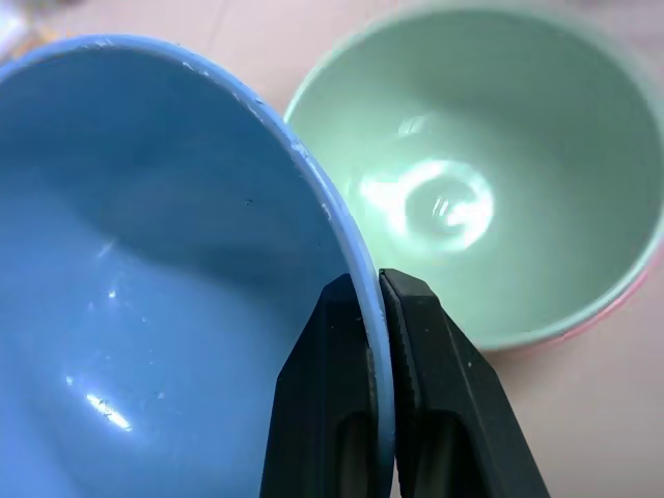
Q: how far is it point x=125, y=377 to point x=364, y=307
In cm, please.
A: 10.1 cm
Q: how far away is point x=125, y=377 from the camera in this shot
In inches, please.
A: 5.1 in
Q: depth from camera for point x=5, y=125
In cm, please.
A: 9.6 cm
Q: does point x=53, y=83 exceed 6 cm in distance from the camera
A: yes
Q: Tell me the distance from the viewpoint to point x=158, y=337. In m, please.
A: 0.127 m
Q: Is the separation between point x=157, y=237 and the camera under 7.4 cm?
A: no
